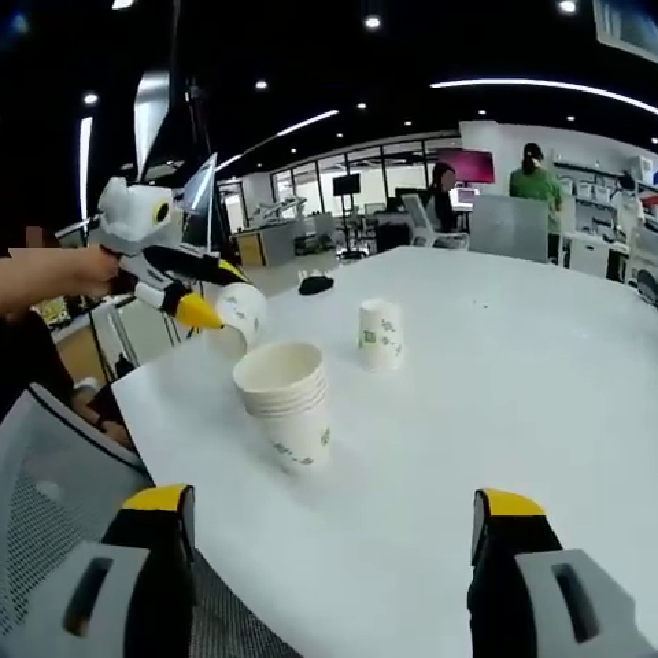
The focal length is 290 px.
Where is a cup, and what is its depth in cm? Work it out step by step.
Position in the image: (380, 332)
Edge pixels: (359, 334), (402, 334)
Span in the image = 402 - 359 = 43 px
Physical span ≈ 5.6 cm
Distance from the camera = focal length × physical span / span in the image = 290 × 5.6 / 43 = 37.8 cm
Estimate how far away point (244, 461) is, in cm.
27.6
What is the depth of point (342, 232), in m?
5.193
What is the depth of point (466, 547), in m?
0.163
